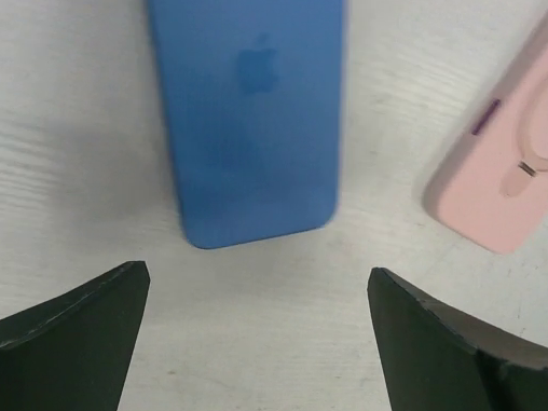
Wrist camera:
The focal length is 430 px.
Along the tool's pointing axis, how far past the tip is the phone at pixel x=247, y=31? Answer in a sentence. The remaining forward travel before the fingers are even with the phone at pixel x=247, y=31 is 6.8 cm.
